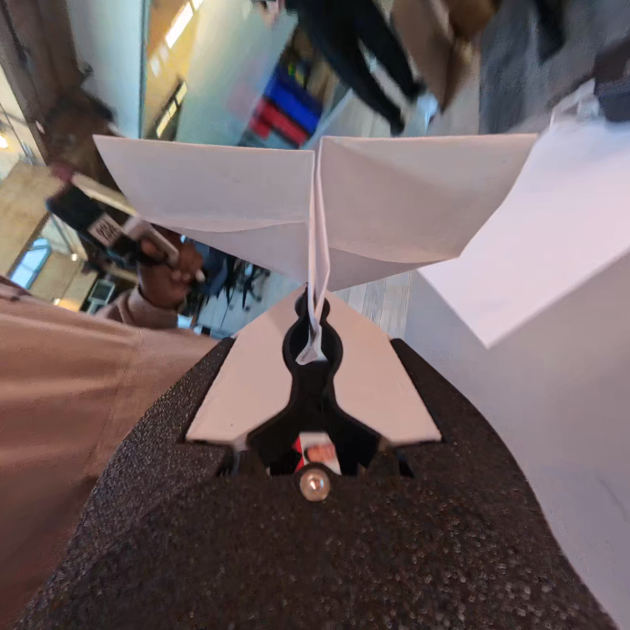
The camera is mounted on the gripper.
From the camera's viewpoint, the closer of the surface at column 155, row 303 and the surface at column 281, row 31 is the surface at column 155, row 303.
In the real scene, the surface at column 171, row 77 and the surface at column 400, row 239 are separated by 535.7 cm, point to point.
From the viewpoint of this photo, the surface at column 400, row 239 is 12.5 cm away.
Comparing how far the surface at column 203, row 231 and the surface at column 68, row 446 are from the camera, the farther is the surface at column 68, row 446.
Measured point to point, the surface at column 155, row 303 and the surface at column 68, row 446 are 22.1 cm apart.
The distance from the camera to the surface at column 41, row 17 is 324.8 cm.
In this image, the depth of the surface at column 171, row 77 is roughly 376.2 cm.
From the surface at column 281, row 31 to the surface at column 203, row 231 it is 432.2 cm.
